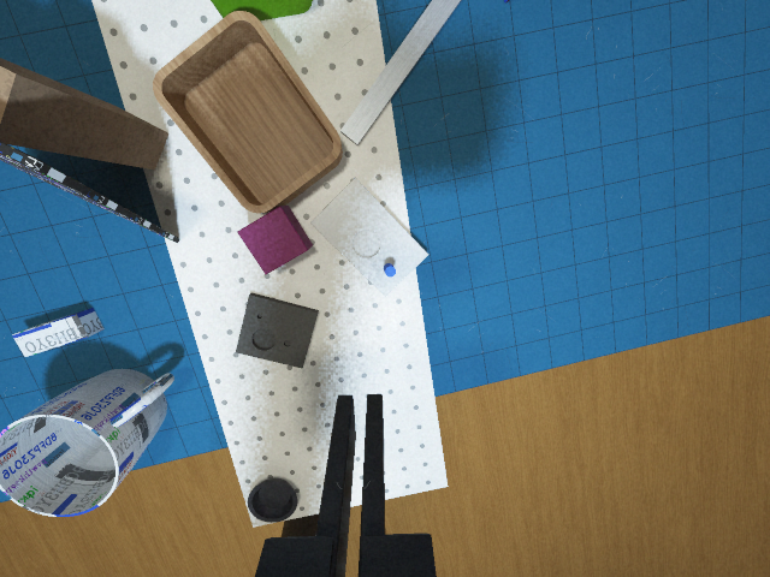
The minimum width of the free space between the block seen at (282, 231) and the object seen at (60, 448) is 0.13 m.
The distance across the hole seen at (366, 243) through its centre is 0.03 m.
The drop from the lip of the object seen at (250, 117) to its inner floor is 0.04 m.
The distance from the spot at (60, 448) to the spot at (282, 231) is 0.30 m.
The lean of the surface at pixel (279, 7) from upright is 0 deg.
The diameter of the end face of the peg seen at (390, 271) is 0.01 m.
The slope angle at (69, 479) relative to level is 87 deg.
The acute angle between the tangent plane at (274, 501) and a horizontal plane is 1 deg.
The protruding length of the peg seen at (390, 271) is 0.02 m.
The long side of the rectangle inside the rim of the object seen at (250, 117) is 0.12 m.
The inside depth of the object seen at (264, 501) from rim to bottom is 0.01 m.
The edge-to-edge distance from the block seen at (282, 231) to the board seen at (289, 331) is 0.03 m.
